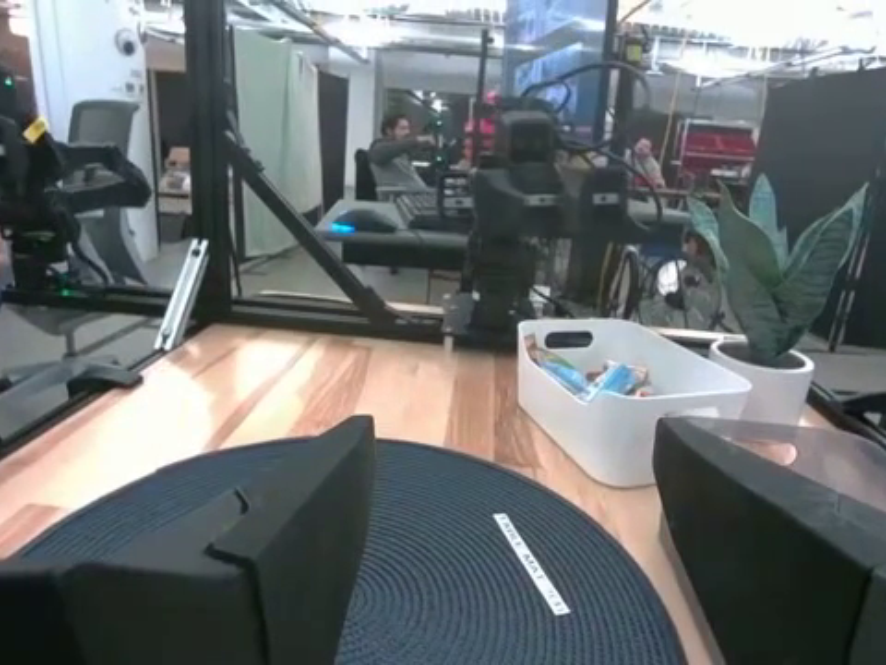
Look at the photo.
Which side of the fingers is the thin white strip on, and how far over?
1.1 inches right
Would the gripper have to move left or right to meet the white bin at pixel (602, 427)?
Right
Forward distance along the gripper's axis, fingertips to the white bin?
Approx. 12.5 inches
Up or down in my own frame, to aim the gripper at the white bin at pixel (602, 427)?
Down
